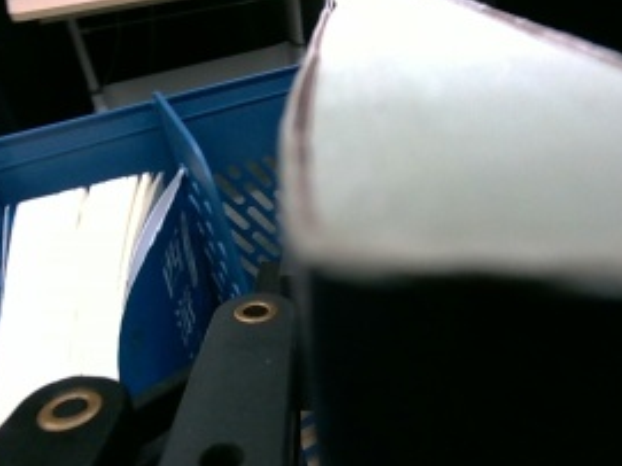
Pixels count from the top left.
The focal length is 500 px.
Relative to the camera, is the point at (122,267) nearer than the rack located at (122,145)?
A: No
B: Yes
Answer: B
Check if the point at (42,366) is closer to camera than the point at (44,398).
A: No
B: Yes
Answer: A
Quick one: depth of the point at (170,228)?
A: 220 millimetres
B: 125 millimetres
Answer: A
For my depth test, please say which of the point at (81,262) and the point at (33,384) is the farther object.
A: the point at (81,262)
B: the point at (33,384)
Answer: A
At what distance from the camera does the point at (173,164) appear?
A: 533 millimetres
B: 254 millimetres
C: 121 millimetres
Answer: B
